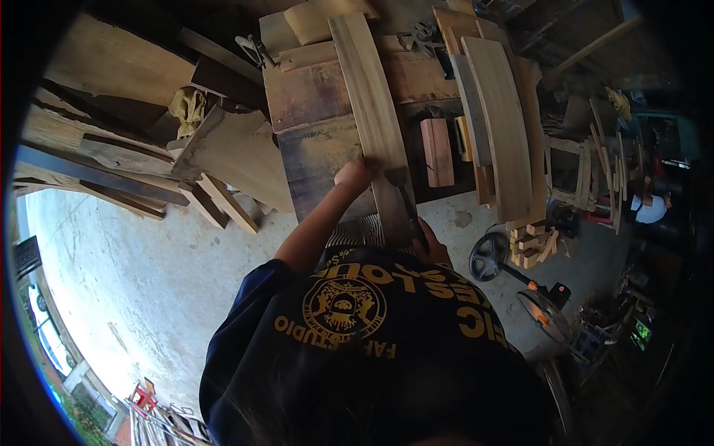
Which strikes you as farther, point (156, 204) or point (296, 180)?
point (156, 204)

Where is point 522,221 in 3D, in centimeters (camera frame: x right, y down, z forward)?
(58.1, -0.8, 66.1)

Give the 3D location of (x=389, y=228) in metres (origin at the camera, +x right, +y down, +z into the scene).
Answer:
(0.079, 0.014, 0.600)

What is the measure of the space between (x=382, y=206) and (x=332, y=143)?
208mm

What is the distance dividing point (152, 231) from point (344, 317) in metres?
1.89

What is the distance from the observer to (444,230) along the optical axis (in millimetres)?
1468

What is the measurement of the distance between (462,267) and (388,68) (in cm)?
146.3

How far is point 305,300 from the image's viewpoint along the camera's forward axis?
221 mm

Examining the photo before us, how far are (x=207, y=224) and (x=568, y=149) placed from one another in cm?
258.7

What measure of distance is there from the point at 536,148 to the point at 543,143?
0.224 feet

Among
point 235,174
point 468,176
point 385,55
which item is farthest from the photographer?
point 235,174

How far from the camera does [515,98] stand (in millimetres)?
448

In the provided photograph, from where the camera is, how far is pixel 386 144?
1.760ft

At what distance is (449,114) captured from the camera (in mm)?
562

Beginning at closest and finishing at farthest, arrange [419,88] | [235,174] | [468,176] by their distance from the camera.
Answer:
[419,88], [468,176], [235,174]

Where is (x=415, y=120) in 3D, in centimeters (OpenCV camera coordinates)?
(15.2, -28.0, 56.3)

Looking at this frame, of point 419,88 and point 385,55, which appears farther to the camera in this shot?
point 419,88

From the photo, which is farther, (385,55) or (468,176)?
(468,176)

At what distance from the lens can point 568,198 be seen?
1194mm

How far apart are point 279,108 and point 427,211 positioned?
1144mm

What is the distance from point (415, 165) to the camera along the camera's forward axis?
23.31 inches

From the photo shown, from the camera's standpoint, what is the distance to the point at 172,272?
1325 millimetres

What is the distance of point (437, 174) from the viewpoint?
0.55 m
